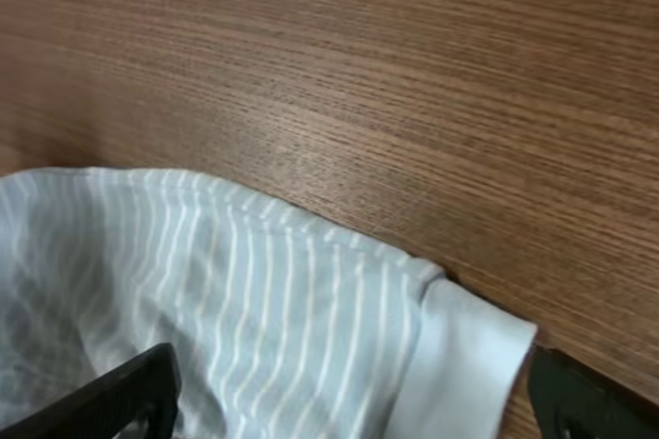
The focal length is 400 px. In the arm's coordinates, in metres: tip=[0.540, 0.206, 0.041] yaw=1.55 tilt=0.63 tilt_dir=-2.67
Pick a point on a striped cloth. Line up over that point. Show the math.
Striped cloth: at (340, 348)
Spot straight below the gripper: (405, 335)
Error right in the image ≈ -0.025 m
Error up in the image ≈ -0.007 m
Image right, in the arm's axes = (cos(yaw), sin(yaw)) = (cos(1.55), sin(1.55)) = (0.021, 1.000)
Image up, in the arm's axes = (-sin(yaw), cos(yaw)) = (-1.000, 0.021)
Move = error right * image right + error up * image up = -0.025 * (0.021, 1.000) + (-0.007) * (-1.000, 0.021) = (0.006, -0.025) m
New position = tip + move = (0.540, 0.206) + (0.006, -0.025) = (0.546, 0.181) m
Length of the move = sqrt(0.006^2 + (-0.025)^2) = 0.026 m
Lined up to begin with (within 0.02 m)? 0.026 >= 0.02, so no
